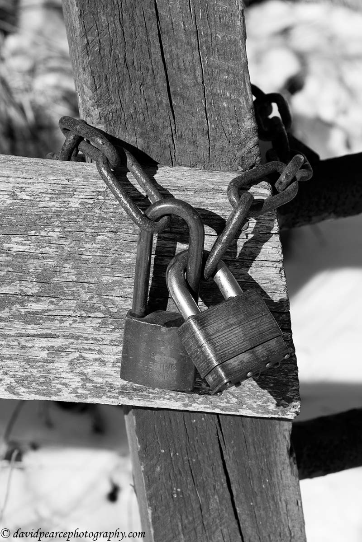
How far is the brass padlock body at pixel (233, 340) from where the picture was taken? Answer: Close to 418 millimetres.
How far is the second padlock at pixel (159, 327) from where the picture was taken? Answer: Close to 436 millimetres.
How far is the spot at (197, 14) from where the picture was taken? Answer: Close to 472 millimetres.
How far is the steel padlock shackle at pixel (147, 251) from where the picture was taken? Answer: Close to 438 millimetres.
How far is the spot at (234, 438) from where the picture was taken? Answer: Close to 493 millimetres.
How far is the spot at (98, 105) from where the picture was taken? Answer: Close to 478 millimetres.
